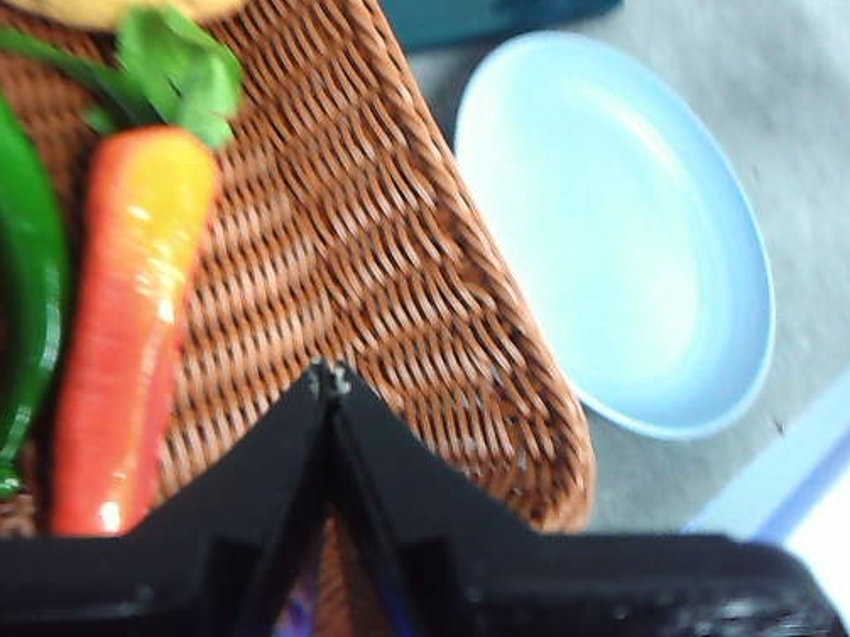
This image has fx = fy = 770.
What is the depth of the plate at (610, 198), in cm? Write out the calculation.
True size ≈ 21.0 cm
Opposite edges: (528, 36), (725, 425)
Size in the image = √((725 − 528)² + (425 − 36)²) = 436 px
Distance = focal length × true size / size in the image = 770 × 21.0 / 436 = 37.1 cm
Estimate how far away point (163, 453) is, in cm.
24.0
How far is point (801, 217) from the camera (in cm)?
48.7
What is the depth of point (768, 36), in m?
0.552
